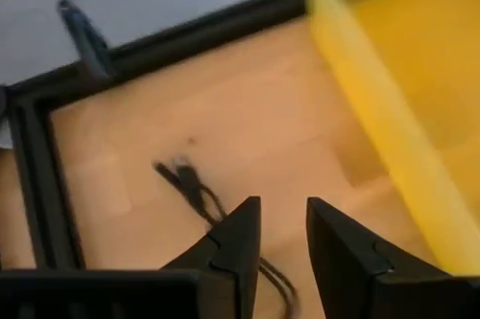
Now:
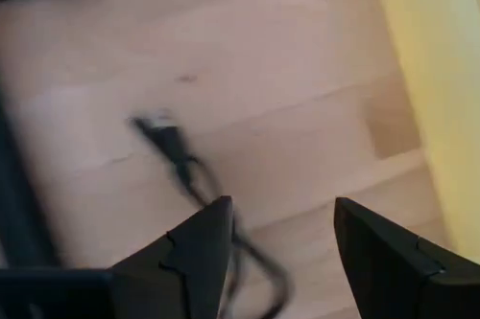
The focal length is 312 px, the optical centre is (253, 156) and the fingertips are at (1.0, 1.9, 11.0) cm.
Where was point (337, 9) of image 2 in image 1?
[302, 81]
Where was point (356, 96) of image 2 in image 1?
[325, 138]
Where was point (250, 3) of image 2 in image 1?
[239, 83]
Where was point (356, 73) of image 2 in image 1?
[323, 122]
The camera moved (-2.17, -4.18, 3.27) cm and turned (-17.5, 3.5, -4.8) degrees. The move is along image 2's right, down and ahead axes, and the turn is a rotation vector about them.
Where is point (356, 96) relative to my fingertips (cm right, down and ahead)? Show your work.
Match in image 1: (325, 138)
Lens distortion: small
Without the rotation = (325, 138) rotated by (17.5, -3.5, 4.8) degrees = (314, 44)
Parallax in y = 44 - 96 = -52 px
Pixels from centre = 44 - 156 = -112 px
Depth = (focal length * move down - pixels from centre * move ahead) / parallax = (312 * (-4.18) - (-112) * 3.27) / (-52) = (-1304.16 - (-366.24)) / (-52) = -937.92 / (-52) = 18.0 cm
Right of the camera = (x - centre x) * depth / focal length = (356 - 253) * 18.0 / 312 = 5.9 cm
Down from the camera = (y - centre y) * depth / focal length = (96 - 156) * 18.0 / 312 = -3.5 cm
Offset = (right, down, depth) - fingertips = (5.9, -3.5, 18.0) - (1.0, 1.9, 11.0) = (4.9, -5.4, 7.0) cm
Between the fingers? no
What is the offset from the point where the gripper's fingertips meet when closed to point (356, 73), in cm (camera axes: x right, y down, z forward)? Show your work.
Match in image 1: (323, 122)
Lens distortion: small
Without the rotation = (323, 122) rotated by (17.5, -3.5, 4.8) degrees = (315, 26)
Parallax in y = 26 - 73 = -47 px
Pixels from centre = 26 - 156 = -130 px
Depth = (focal length * move down - pixels from centre * move ahead) / parallax = (312 * (-4.18) - (-130) * 3.27) / (-47) = (-1304.16 - (-425.1)) / (-47) = -879.06 / (-47) = 18.7 cm
Right of the camera = (x - centre x) * depth / focal length = (356 - 253) * 18.7 / 312 = 6.2 cm
Down from the camera = (y - centre y) * depth / focal length = (73 - 156) * 18.7 / 312 = -5.0 cm
Offset = (right, down, depth) - fingertips = (6.2, -5.0, 18.7) - (1.0, 1.9, 11.0) = (5.2, -6.9, 7.7) cm
Between the fingers? no
